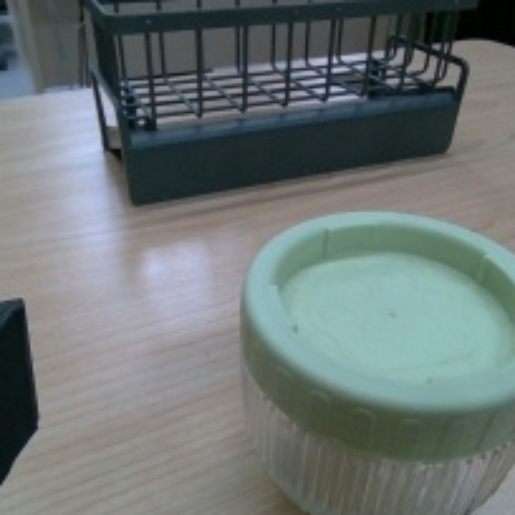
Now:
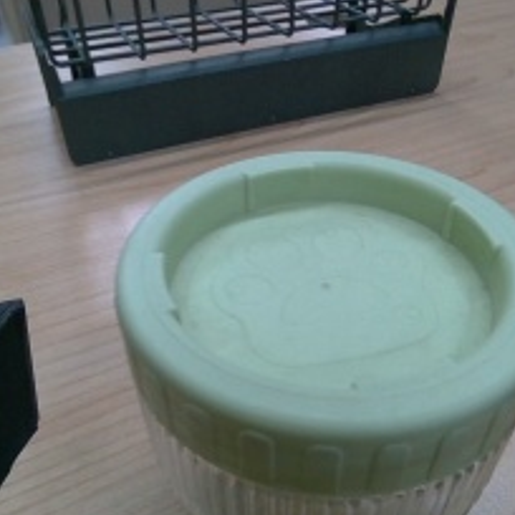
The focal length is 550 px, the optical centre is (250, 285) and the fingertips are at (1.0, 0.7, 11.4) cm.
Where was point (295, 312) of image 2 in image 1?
[373, 332]
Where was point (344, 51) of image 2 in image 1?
[371, 116]
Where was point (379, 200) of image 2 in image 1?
[427, 252]
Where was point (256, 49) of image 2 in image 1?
[295, 111]
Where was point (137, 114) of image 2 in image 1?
[190, 164]
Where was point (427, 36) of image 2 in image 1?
[442, 105]
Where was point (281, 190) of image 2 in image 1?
[351, 241]
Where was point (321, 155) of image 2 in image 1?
[381, 215]
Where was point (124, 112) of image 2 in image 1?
[181, 161]
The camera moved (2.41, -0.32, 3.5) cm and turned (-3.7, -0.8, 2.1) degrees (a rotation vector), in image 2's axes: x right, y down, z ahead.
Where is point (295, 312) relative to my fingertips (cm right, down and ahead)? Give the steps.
Match in image 1: (373, 332)
Lens distortion: small
Without the rotation = (373, 332) rotated by (3.7, 0.8, -2.1) degrees = (382, 292)
Parallax in x = 382 - 295 = 87 px
Pixels from centre = 382 - 250 = 132 px
Depth = (focal length * move right - pixels from centre * move ahead) / parallax = (550 * 2.41 - 132 * 3.5) / 87 = (1325.5 - 462) / 87 = 863.5 / 87 = 9.9 cm
Right of the camera = (x - centre x) * depth / focal length = (295 - 250) * 9.9 / 550 = 0.8 cm
Down from the camera = (y - centre y) * depth / focal length = (312 - 285) * 9.9 / 550 = 0.5 cm
Offset = (right, down, depth) - fingertips = (0.8, 0.5, 9.9) - (1.0, 0.7, 11.4) = (-0.2, -0.2, -1.5) cm
Would the fingertips close on that exact spot? yes
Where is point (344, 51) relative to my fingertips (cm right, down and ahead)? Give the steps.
Match in image 1: (371, 116)
Lens distortion: small
Without the rotation = (371, 116) rotated by (3.7, 0.8, -2.1) degrees = (375, 71)
Parallax in x = 375 - 344 = 31 px
Pixels from centre = 375 - 250 = 125 px
Depth = (focal length * move right - pixels from centre * move ahead) / parallax = (550 * 2.41 - 125 * 3.5) / 31 = (1325.5 - 437.5) / 31 = 888 / 31 = 28.6 cm
Right of the camera = (x - centre x) * depth / focal length = (344 - 250) * 28.6 / 550 = 4.9 cm
Down from the camera = (y - centre y) * depth / focal length = (51 - 285) * 28.6 / 550 = -12.2 cm
Offset = (right, down, depth) - fingertips = (4.9, -12.2, 28.6) - (1.0, 0.7, 11.4) = (3.9, -12.9, 17.2) cm
Would the fingertips close on that exact spot? no
